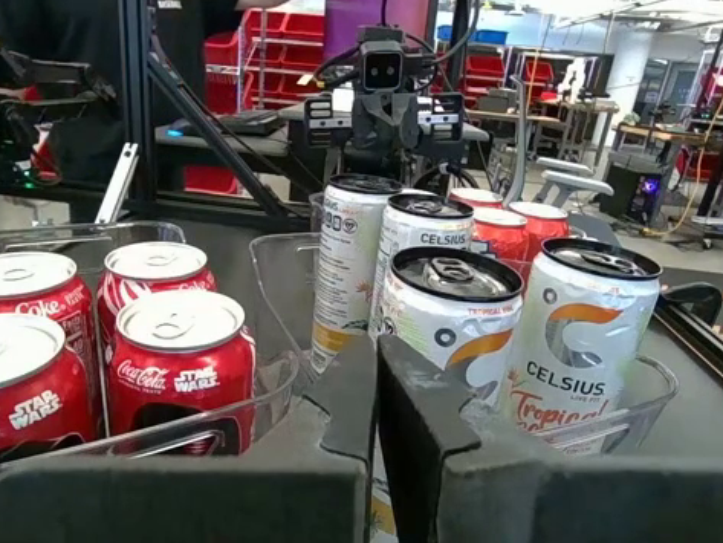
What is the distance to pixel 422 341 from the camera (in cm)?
20.2

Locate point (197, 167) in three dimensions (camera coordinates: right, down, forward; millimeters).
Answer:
(-312, -197, 917)

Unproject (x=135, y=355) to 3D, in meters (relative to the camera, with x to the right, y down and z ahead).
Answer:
(-0.094, 0.035, 0.198)

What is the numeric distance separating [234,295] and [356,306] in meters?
0.29

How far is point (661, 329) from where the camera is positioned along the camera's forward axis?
63.1 centimetres

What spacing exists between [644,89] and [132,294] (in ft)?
16.33

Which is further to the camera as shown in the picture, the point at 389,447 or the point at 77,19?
the point at 77,19

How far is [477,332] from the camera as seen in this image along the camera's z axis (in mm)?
199

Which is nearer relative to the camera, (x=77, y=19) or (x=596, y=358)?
(x=596, y=358)

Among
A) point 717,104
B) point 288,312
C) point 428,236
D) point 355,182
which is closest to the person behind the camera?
point 428,236

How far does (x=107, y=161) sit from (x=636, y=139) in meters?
4.60

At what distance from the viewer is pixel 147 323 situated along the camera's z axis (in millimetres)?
210

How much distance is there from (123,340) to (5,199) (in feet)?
2.73

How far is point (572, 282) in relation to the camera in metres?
0.25

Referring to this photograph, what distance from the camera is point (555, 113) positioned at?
14.137 ft

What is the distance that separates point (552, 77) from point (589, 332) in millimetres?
4612

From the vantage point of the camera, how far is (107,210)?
687 mm

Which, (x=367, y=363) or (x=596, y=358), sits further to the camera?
(x=596, y=358)

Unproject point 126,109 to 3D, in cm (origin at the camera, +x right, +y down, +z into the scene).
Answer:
(-36.3, -25.0, 73.2)

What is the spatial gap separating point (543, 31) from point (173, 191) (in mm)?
4259

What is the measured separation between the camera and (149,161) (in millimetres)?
769

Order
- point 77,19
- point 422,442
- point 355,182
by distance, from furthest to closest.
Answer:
point 77,19 → point 355,182 → point 422,442

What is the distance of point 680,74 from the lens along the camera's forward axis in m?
4.16
